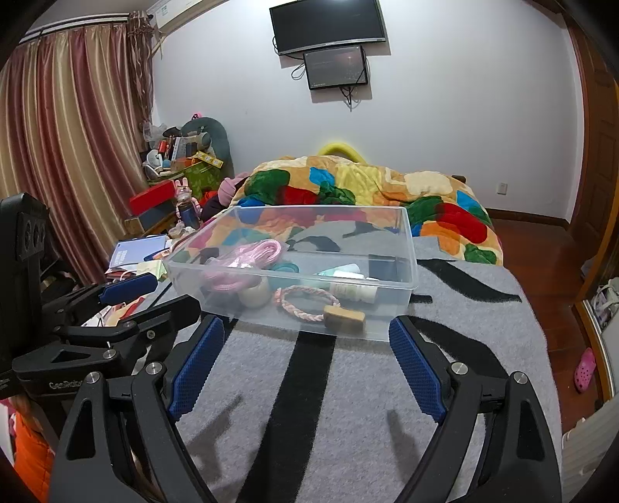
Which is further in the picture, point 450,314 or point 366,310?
point 450,314

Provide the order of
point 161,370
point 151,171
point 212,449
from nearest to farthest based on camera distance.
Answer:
point 161,370
point 212,449
point 151,171

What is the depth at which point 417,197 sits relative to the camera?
70.4 cm

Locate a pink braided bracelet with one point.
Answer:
[306,304]

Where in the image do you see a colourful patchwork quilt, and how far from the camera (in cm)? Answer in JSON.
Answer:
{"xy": [368, 186], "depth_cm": 80.7}

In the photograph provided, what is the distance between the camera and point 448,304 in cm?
22.6

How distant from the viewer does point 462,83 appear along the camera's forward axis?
3.293ft

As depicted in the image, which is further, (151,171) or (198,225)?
(151,171)

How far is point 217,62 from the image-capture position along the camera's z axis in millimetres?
1335

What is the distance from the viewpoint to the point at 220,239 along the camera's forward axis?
13.03 inches

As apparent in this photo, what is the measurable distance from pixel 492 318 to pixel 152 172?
85.65 inches

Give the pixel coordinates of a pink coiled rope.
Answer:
(252, 255)

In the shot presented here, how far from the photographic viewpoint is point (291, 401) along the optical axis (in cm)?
16.6

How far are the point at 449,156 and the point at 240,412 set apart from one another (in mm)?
1823

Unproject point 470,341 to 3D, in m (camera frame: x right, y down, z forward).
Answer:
(0.159, 0.081, 0.177)

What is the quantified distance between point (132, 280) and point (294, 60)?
5.803ft

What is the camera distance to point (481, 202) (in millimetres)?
1455

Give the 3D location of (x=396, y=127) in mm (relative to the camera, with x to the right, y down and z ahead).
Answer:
(634, -885, 1372)

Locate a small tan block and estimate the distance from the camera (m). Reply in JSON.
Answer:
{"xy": [344, 318], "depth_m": 0.202}

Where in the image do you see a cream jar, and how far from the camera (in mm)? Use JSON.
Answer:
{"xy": [255, 294], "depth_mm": 218}

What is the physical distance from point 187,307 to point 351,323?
13.7 cm

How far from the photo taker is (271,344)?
0.724 ft

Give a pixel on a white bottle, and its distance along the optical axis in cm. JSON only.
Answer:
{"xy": [352, 290], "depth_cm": 18.1}
